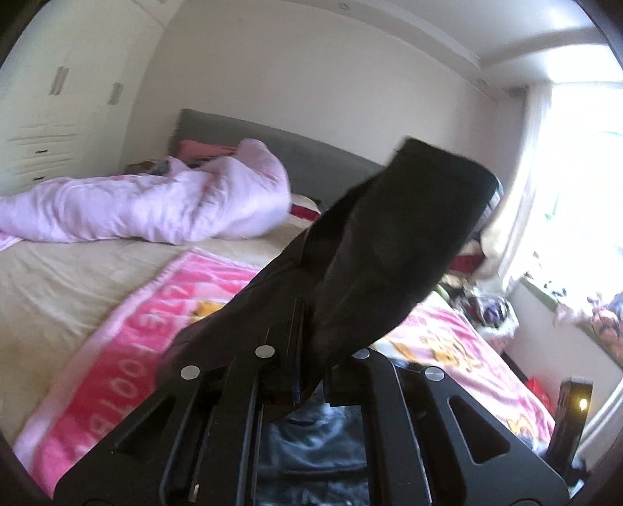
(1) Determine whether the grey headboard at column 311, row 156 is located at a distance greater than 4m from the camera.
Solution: no
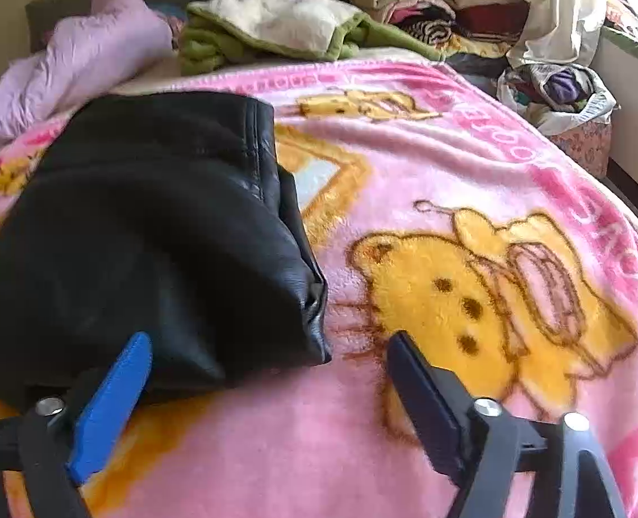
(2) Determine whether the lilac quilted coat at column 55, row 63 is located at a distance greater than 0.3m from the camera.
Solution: yes
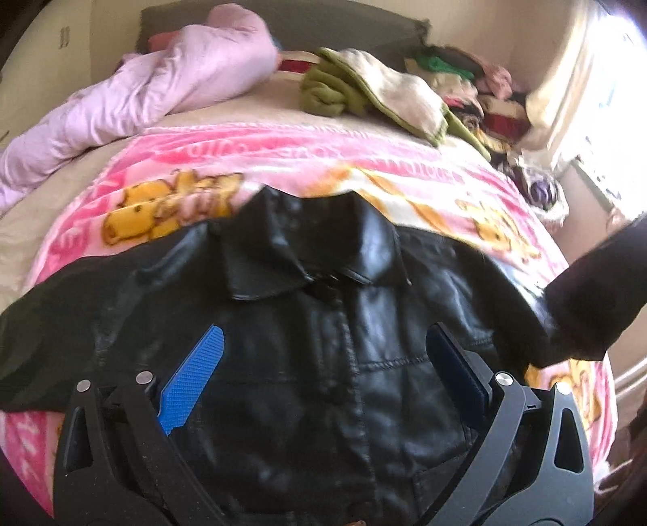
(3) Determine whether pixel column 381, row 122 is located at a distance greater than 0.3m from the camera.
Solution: yes
